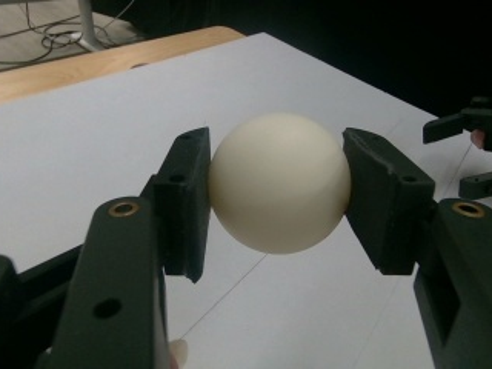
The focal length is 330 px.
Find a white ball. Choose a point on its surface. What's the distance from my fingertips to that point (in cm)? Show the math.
Where the fingertips would meet: pixel (269, 169), depth ≈ 10.8 cm
White ball: pixel (279, 185), depth ≈ 9.4 cm
Forward = object depth - fingertip depth = 9.4 - 10.8 = -1.4 cm
Right of the fingertips ≈ 0.2 cm
Down from the fingertips ≈ 0.5 cm
Total distance = sqrt(forward^2 + right^2 + down^2) = sqrt((-1.4)^2 + 0.2^2 + 0.5^2) = 1.5 cm
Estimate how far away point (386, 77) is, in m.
1.10
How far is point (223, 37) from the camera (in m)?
0.62
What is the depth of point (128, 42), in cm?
198.6
